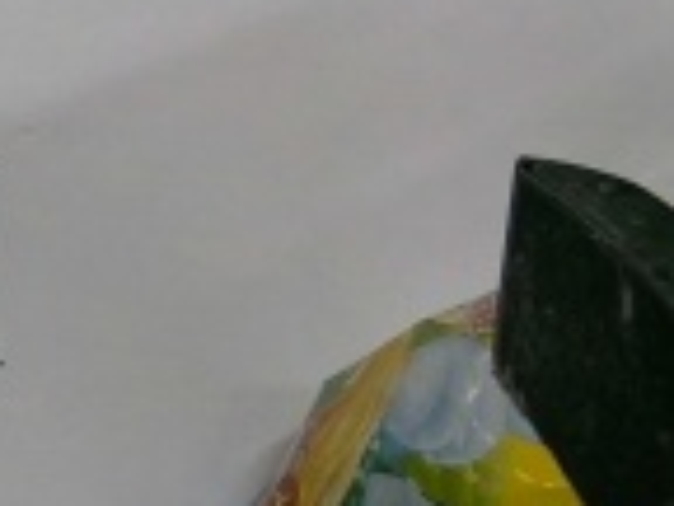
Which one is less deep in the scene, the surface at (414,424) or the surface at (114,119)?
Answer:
the surface at (414,424)
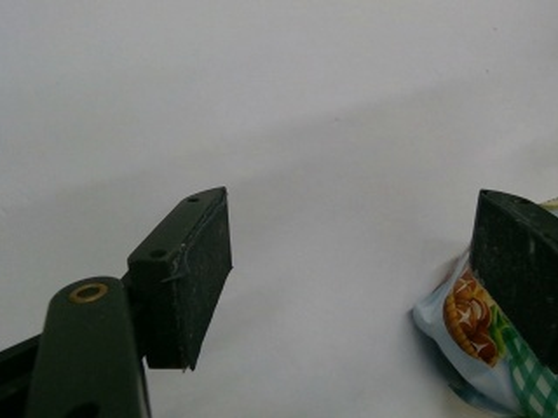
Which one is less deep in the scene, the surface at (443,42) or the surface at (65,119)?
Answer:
the surface at (65,119)
